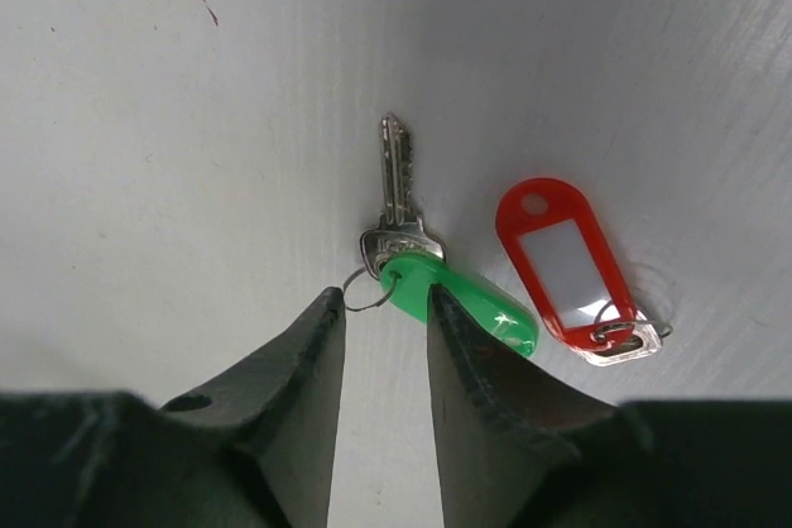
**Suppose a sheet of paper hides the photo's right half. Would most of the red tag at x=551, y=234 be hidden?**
yes

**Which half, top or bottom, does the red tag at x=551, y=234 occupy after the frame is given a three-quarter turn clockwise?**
top

